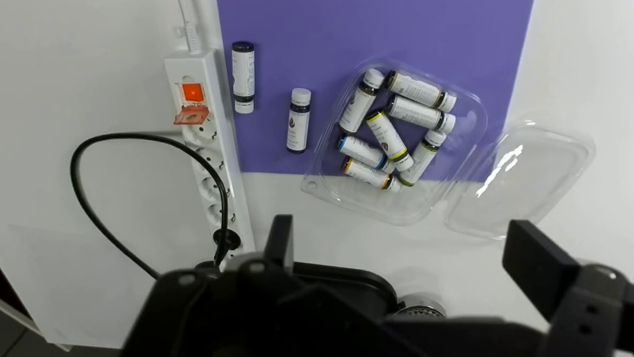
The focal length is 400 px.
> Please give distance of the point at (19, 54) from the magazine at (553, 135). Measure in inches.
No magazine in view, so I can't say.
